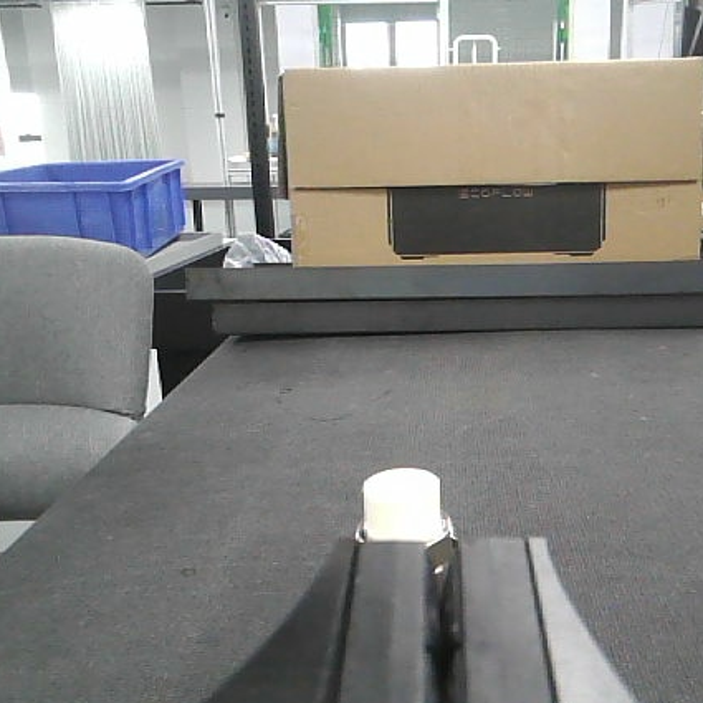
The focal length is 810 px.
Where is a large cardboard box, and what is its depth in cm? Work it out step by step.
Position in the image: (490, 159)
Opposite edges: (288, 168), (701, 159)
Size in pixels = √((701 - 288)² + (168 - 159)²) = 413 px
True size ≈ 44.6 cm
Depth = focal length × true size / size in pixels = 810 × 44.6 / 413 = 87.5 cm
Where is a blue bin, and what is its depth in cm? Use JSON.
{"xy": [81, 197], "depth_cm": 136.4}
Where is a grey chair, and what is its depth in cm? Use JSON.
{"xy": [38, 354], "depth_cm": 110.6}
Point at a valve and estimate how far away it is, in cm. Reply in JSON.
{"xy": [402, 502], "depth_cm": 34.6}
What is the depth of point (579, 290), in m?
0.889
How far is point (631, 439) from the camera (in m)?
0.619
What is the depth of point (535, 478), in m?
0.562
